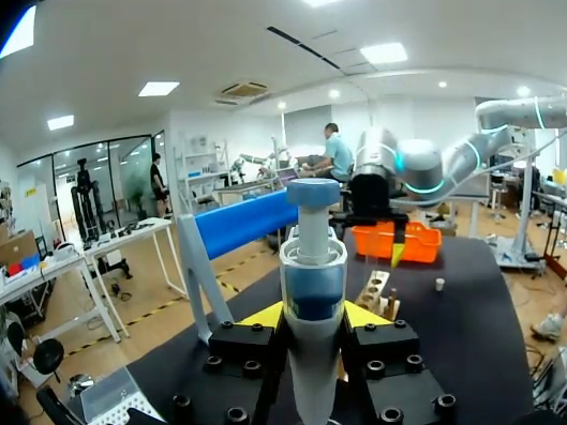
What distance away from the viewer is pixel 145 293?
6.450ft

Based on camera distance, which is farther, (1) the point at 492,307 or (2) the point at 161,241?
(2) the point at 161,241

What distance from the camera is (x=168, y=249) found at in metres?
3.228

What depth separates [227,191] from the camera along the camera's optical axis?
11.115 ft

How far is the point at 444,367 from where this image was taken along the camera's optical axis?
238 millimetres

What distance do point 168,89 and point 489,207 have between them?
662.0 centimetres

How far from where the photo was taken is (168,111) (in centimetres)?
430.1

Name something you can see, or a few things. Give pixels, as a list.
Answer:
- pipette (314, 262)

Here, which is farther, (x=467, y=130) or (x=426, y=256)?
(x=467, y=130)

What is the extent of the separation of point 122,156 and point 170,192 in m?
1.848

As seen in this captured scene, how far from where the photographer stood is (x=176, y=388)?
0.276 metres

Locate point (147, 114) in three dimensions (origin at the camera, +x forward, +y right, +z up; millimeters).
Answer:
(4192, -3190, 2239)

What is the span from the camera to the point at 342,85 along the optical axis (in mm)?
3862

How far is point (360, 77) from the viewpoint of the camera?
3.354 meters

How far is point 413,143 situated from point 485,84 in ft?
14.788

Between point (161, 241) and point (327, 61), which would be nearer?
point (327, 61)

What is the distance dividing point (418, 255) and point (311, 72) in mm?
3795

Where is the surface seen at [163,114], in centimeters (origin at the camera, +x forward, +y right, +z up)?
(450.8, -291.4, 231.9)
